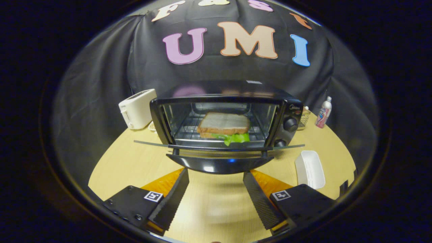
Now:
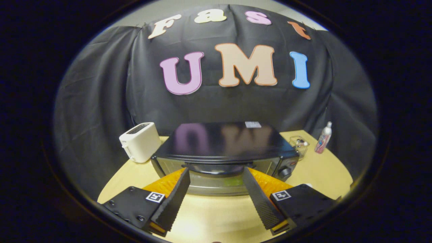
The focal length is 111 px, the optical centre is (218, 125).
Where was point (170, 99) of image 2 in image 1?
[171, 69]
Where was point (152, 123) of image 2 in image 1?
[152, 89]
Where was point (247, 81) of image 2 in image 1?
[248, 52]
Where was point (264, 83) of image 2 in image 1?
[264, 56]
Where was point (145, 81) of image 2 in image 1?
[147, 55]
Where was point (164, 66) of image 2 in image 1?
[167, 40]
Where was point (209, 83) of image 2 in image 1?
[211, 53]
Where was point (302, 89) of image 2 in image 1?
[302, 66]
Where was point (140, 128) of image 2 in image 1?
[140, 94]
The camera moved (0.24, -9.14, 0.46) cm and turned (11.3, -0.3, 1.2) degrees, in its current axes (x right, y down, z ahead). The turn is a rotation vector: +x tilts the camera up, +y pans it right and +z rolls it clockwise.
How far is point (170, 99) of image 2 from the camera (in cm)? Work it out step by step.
In image 1: (171, 69)
Lens distortion: too large to triangulate
Estimated depth: about 63.7 cm
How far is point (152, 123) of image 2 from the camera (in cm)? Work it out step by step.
In image 1: (152, 89)
Lens distortion: too large to triangulate
Estimated depth: about 48.7 cm
